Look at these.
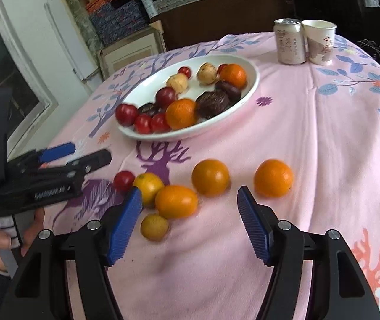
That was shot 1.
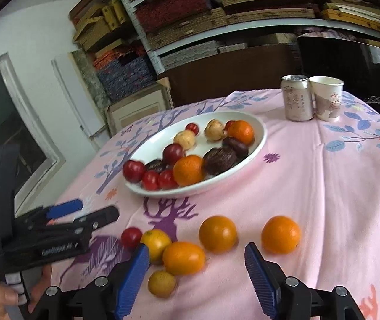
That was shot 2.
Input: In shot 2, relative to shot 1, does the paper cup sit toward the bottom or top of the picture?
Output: bottom
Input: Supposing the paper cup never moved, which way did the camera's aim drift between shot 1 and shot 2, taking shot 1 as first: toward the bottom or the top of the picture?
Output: the top
